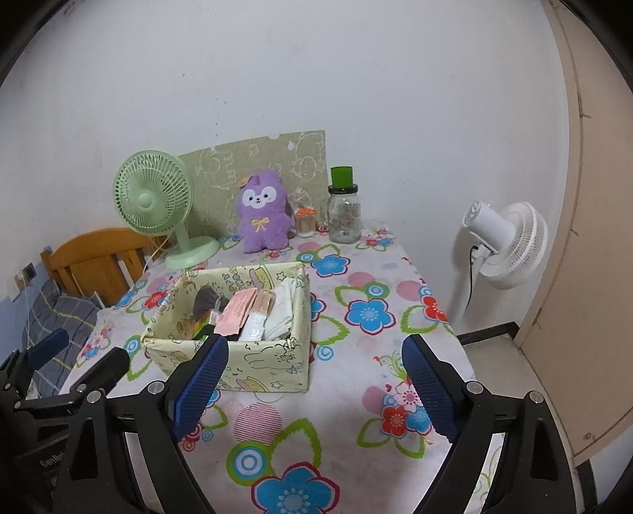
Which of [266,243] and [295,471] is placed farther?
[266,243]

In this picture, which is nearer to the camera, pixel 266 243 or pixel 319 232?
pixel 266 243

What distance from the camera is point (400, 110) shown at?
0.542 m

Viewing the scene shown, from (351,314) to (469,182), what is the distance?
63.2cm

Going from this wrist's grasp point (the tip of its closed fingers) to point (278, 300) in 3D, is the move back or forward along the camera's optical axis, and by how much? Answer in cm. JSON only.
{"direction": "forward", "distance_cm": 17.1}

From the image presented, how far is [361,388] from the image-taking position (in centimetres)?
26.7

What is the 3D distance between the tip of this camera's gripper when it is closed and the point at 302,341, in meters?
0.122

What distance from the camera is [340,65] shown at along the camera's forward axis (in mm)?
473

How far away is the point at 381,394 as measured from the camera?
0.838 feet

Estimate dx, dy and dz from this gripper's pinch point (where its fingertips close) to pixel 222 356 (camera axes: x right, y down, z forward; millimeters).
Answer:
(-44, 4, -25)

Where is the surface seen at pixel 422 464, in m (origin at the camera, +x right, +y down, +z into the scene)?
(0.109, 0.197, 0.170)

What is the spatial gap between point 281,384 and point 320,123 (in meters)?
0.613

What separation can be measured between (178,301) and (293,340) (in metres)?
0.205

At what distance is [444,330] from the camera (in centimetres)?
32.5

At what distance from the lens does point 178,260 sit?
0.580 m

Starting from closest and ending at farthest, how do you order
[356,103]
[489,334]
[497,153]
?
[356,103]
[497,153]
[489,334]

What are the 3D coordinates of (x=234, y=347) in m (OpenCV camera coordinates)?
(-0.078, 0.074, 0.220)

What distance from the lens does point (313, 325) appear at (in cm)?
36.9

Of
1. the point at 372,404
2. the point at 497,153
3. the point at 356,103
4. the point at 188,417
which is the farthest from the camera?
the point at 497,153

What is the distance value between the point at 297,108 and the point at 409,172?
0.366 m

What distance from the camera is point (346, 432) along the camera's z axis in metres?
0.219

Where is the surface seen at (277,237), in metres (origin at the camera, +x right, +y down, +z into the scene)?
(-0.091, -0.081, 0.590)

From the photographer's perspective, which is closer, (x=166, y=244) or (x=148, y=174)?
(x=148, y=174)

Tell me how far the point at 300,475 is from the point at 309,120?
0.718 m

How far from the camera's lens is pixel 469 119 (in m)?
0.533

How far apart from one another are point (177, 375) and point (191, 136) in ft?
2.341

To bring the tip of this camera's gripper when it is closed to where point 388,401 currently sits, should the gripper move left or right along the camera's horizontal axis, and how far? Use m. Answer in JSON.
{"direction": "right", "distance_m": 0.085}
